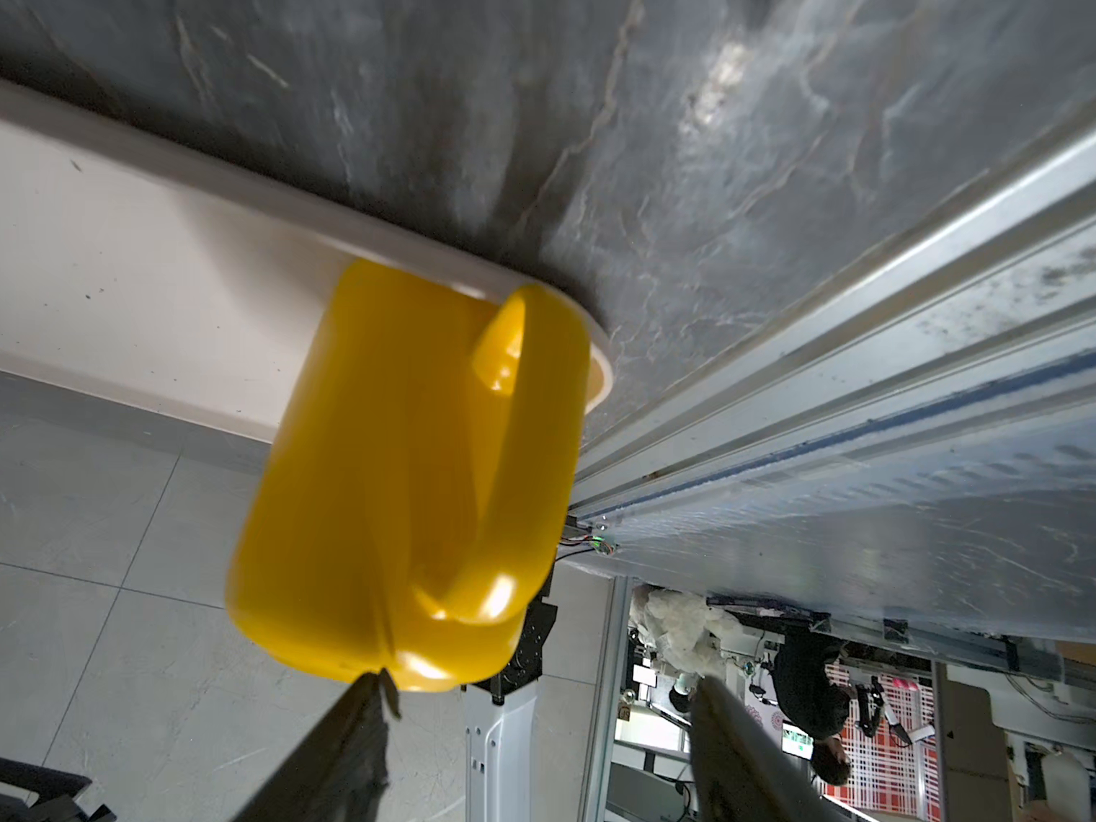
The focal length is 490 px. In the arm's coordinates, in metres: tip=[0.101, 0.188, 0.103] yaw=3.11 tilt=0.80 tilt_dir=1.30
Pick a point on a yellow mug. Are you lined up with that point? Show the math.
Yellow mug: at (393, 558)
Spot straight below the gripper: (620, 270)
Offset right in the image ≈ -0.035 m
Offset up in the image ≈ -0.003 m
Image right, in the arm's axes = (cos(yaw), sin(yaw)) = (cos(3.11), sin(3.11)) = (-1.000, 0.032)
Image up, in the arm's axes = (-sin(yaw), cos(yaw)) = (-0.032, -1.000)
Move = offset right * image right + offset up * image up = -0.035 * (-1.000, 0.032) + (-0.003) * (-0.032, -1.000) = (0.035, 0.002) m
New position = tip + move = (0.101, 0.188) + (0.035, 0.002) = (0.136, 0.190) m
Length of the move = sqrt(0.035^2 + 0.002^2) = 0.035 m
Lined up (within 0.02 m)? 0.035 >= 0.02, so no
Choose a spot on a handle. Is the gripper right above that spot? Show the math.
Handle: at (528, 357)
Spot straight below the gripper: (620, 270)
Offset right in the image ≈ -0.015 m
Offset up in the image ≈ 0.023 m, ignoring height (the point only appears below the landing spot because of the viewpoint)
Image right, in the arm's axes = (cos(yaw), sin(yaw)) = (cos(3.11), sin(3.11)) = (-1.000, 0.032)
Image up, in the arm's axes = (-sin(yaw), cos(yaw)) = (-0.032, -1.000)
Move = offset right * image right + offset up * image up = -0.015 * (-1.000, 0.032) + 0.023 * (-0.032, -1.000) = (0.014, -0.023) m
New position = tip + move = (0.101, 0.188) + (0.014, -0.023) = (0.115, 0.165) m
Length of the move = sqrt(0.014^2 + (-0.023)^2) = 0.027 m
Lined up (within 0.02 m)? 0.027 >= 0.02, so no
